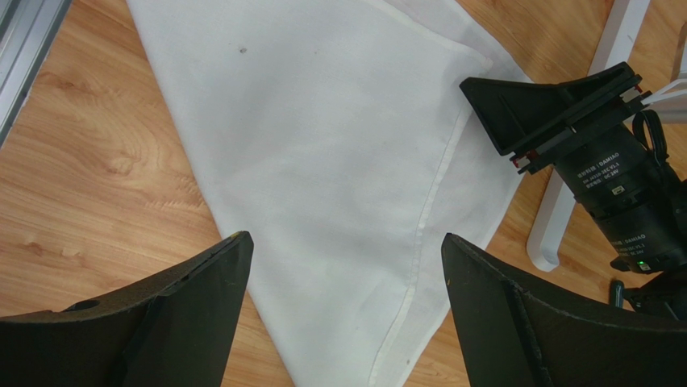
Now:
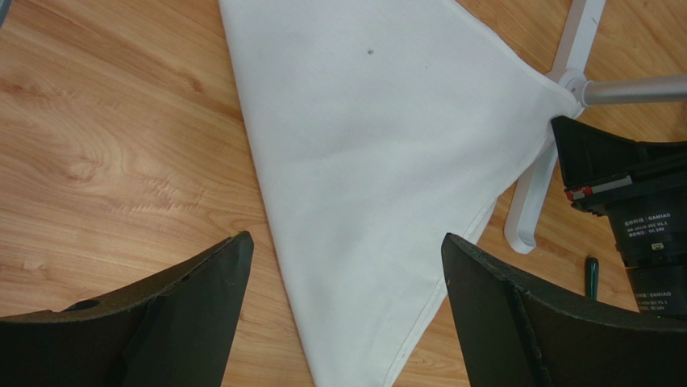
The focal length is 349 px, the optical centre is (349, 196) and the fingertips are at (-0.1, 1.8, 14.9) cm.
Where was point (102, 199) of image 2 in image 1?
[137, 193]
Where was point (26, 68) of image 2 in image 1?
[78, 66]
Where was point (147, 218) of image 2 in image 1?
[177, 214]
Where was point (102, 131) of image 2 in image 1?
[142, 128]
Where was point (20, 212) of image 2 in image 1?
[63, 201]
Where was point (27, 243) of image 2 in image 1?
[67, 230]
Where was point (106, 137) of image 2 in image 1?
[145, 134]
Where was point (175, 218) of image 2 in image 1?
[203, 215]
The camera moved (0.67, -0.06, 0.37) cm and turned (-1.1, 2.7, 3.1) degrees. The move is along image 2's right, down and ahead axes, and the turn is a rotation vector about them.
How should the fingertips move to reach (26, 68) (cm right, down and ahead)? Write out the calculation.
Same point in image 1: (78, 66)
Lens distortion: small
Without the rotation = (78, 66) rotated by (1.1, -2.7, -3.1) degrees = (41, 69)
Shift in x = 41 - 26 = 15 px
Pixels from centre = 41 - 349 = -308 px
Depth = (focal length * move right - pixels from centre * move ahead) / shift = (349 * 0.67 - (-308) * 0.37) / 15 = (233.83 - (-113.96)) / 15 = 347.79 / 15 = 23.2 cm
Right of the camera ≈ -21.7 cm
Down from the camera ≈ -8.6 cm
Offset = (right, down, depth) - fingertips = (-21.7, -8.6, 23.2) - (-0.1, 1.8, 14.9) = (-21.6, -10.4, 8.3) cm
If I closed now, would that point be between the fingertips? no
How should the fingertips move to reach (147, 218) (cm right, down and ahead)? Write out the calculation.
Same point in image 1: (177, 214)
Lens distortion: small, but the shift is too small to rely on once the turn is undone
Depth ≈ 26.9 cm
Right of the camera = (x - centre x) * depth / focal length = (147 - 349) * 26.9 / 349 = -15.6 cm
Down from the camera = (y - centre y) * depth / focal length = (218 - 196) * 26.9 / 349 = 1.7 cm
Offset = (right, down, depth) - fingertips = (-15.6, 1.7, 26.9) - (-0.1, 1.8, 14.9) = (-15.5, -0.1, 12.0) cm
If I closed now, would that point be between the fingertips? no
